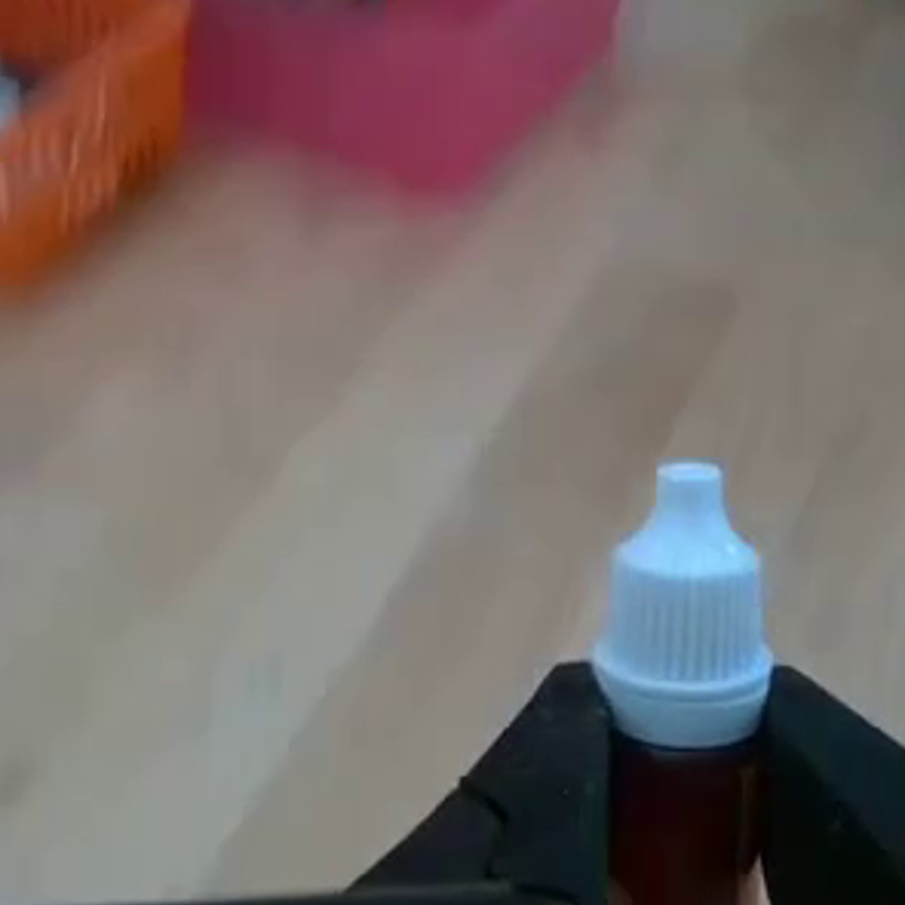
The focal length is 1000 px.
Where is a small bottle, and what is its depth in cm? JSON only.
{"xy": [682, 661], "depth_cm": 9.1}
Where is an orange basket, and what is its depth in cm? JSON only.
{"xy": [81, 26], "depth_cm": 33.5}
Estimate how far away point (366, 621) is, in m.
0.259
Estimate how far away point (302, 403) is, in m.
0.299
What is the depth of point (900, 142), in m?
0.415
